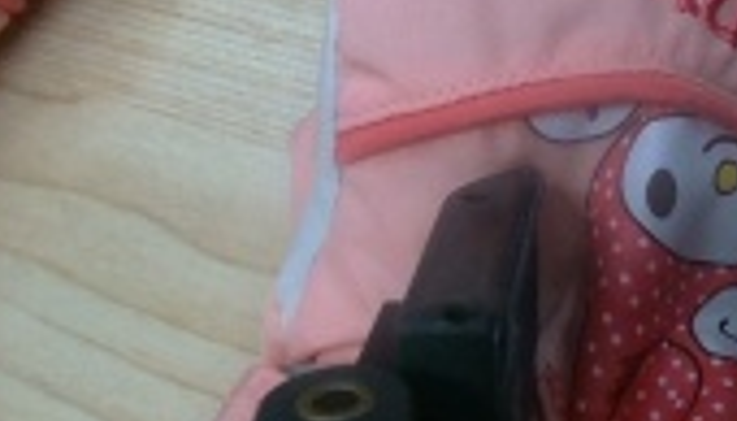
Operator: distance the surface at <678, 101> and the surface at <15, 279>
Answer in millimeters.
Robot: 111 millimeters
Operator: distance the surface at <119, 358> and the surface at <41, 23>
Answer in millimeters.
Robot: 69 millimeters
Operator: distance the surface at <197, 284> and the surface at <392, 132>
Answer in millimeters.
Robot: 54 millimeters
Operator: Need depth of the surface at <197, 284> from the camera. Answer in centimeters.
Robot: 15.3 centimeters
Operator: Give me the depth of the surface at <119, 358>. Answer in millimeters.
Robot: 152 millimeters
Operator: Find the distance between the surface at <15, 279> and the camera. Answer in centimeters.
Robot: 16.5 centimeters
